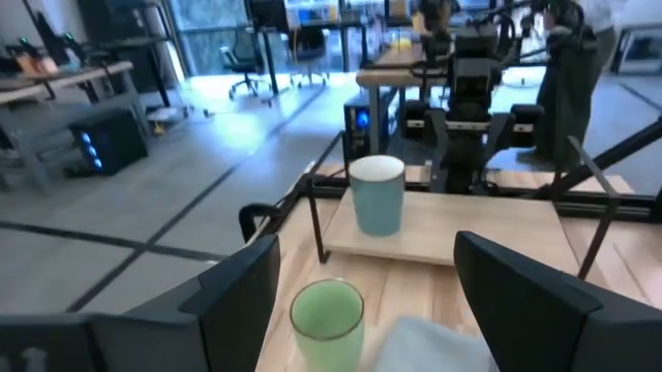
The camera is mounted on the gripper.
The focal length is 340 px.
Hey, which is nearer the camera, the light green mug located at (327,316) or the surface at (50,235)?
light green mug located at (327,316)
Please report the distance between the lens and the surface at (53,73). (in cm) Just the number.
279.5
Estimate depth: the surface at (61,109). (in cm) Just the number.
312.8
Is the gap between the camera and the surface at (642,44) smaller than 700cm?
yes
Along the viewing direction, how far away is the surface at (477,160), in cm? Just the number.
64.3
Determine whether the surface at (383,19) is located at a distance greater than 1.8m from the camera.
yes
